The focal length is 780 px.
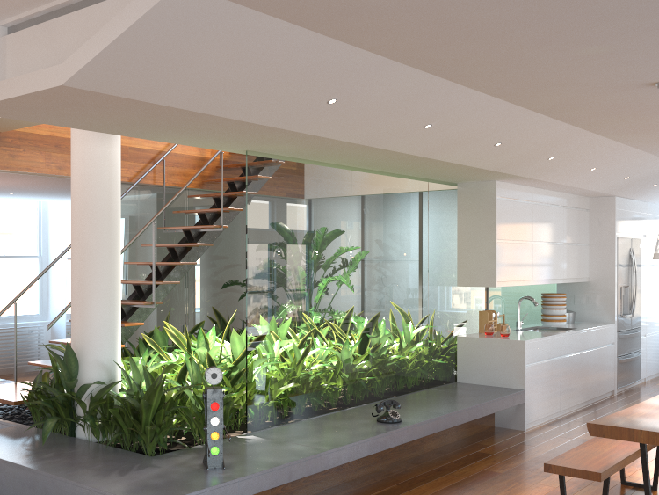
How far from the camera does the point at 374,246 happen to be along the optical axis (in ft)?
21.0

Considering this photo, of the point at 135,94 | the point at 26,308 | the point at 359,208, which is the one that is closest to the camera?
the point at 135,94

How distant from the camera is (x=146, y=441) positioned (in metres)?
4.53

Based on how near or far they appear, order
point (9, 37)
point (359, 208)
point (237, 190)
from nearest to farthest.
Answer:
point (9, 37)
point (359, 208)
point (237, 190)

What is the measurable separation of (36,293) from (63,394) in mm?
6487

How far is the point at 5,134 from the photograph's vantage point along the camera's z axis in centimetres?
626

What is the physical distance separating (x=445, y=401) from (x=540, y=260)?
233cm

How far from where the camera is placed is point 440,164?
6.08 metres

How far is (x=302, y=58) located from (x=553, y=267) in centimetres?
545

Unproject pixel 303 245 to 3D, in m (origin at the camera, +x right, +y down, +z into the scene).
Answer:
(-0.19, -0.01, 5.66)

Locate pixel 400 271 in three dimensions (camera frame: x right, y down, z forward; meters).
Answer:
(0.60, 0.20, 6.71)

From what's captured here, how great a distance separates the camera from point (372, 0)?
3020 mm

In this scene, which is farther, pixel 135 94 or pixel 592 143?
pixel 592 143

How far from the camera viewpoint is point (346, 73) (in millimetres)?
3916

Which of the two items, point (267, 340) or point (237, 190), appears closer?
point (267, 340)

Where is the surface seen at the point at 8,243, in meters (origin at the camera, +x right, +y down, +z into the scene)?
(-4.38, -0.06, 10.40)

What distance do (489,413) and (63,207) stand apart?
6723 millimetres

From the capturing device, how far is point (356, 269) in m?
6.18

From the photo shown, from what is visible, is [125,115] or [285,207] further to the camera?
[285,207]

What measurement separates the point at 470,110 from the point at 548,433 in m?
3.39

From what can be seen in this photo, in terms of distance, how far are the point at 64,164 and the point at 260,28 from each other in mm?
4002

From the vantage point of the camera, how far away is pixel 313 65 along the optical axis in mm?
3724

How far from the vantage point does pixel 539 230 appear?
809cm
